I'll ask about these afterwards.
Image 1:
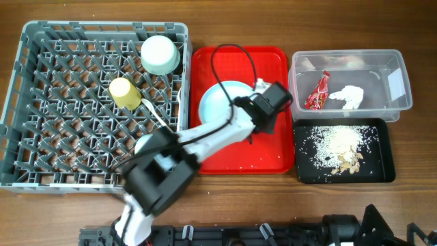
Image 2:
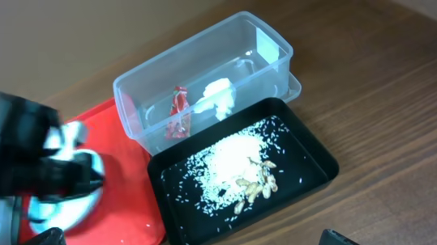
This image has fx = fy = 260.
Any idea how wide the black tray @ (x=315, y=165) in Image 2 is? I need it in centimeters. about 17.6 centimetres
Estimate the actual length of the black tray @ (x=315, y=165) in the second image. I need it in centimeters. about 27.0 centimetres
